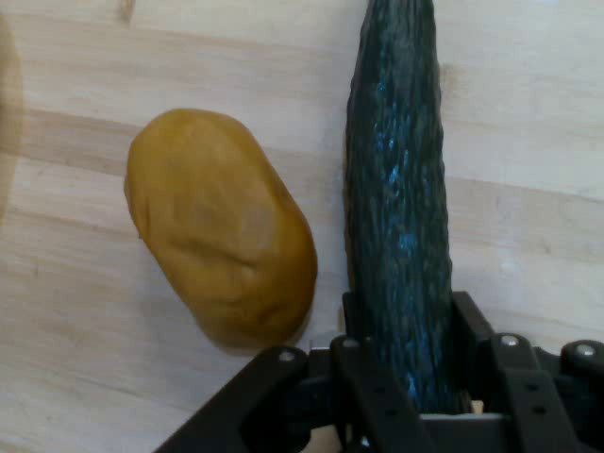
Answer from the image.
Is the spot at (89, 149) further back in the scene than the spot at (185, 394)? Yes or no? Yes.
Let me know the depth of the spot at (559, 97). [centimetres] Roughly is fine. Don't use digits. Twenty-two centimetres.
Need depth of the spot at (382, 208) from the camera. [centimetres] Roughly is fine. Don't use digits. Seventeen centimetres.
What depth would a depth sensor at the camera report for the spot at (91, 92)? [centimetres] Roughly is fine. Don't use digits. Twenty-seven centimetres.
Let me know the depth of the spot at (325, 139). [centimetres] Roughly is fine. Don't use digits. Twenty-four centimetres.
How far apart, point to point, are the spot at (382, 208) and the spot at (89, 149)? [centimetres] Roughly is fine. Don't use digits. Sixteen centimetres.
